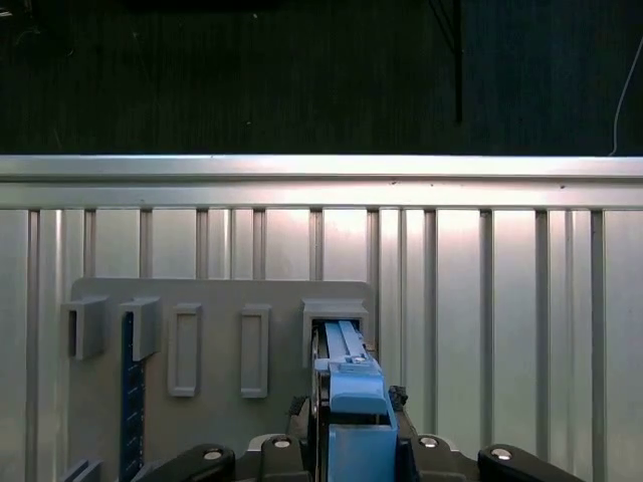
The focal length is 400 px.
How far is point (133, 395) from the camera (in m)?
0.250
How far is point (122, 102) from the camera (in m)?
1.097
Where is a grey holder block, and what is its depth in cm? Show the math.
Pixel: (255, 315)
Edges: (253, 397), (255, 305)
Apparent size = sqrt((255 - 253)^2 + (397 - 305)^2) = 92 px
Actual size ≈ 6.0 cm
Depth = focal length * actual size / apparent size = 400 * 6.0 / 92 = 26.1 cm
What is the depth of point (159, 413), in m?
0.264
